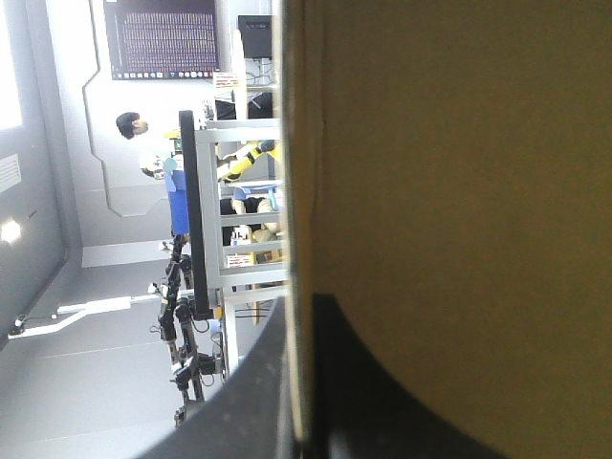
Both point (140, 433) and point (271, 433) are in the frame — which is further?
point (140, 433)

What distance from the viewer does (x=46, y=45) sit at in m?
4.72

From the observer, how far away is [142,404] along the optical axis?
3535 millimetres

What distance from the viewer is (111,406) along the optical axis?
138.00 inches

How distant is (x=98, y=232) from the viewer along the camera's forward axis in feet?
17.87

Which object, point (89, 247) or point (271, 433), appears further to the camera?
point (89, 247)

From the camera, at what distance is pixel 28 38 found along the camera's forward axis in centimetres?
463.9

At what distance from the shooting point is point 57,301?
483.2 centimetres

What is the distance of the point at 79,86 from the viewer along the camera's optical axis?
194.01 inches

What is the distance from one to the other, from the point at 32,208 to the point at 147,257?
52.05 inches

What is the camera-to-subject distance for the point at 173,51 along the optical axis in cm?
504.0

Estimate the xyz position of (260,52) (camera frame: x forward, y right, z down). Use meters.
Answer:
(4.397, -0.385, -1.429)

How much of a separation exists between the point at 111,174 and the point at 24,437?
2795mm

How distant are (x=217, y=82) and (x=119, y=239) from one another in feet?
8.11

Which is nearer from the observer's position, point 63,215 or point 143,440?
point 143,440

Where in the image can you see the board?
(449, 171)

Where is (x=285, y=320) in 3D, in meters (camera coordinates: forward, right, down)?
(0.100, -0.004, 0.024)

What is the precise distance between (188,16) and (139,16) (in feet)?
1.62
